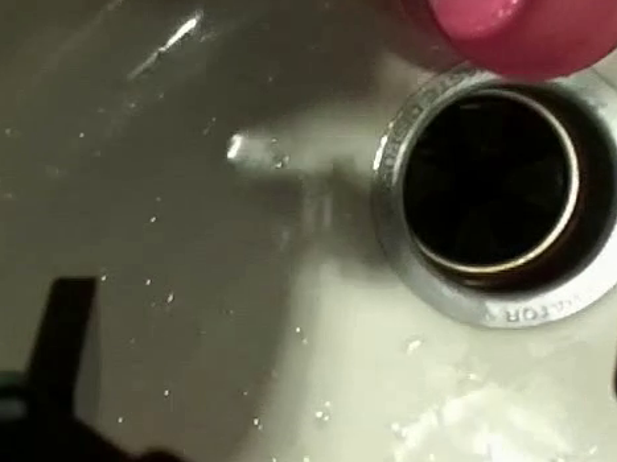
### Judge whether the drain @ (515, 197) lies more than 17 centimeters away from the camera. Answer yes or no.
Yes.

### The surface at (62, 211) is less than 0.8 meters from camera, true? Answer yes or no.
Yes.

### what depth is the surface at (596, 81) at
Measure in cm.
40.2

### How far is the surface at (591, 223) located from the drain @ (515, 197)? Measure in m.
0.031

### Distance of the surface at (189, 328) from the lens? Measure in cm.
39.8

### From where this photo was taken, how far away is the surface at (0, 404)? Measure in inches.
4.4

